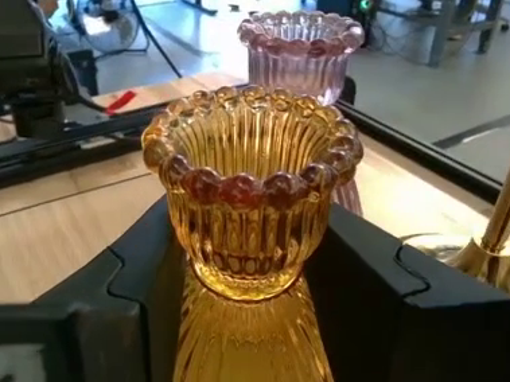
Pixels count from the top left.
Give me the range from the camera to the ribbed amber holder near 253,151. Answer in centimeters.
Depth: 9.8cm.
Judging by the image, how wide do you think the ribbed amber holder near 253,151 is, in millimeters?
I'd estimate 37mm.
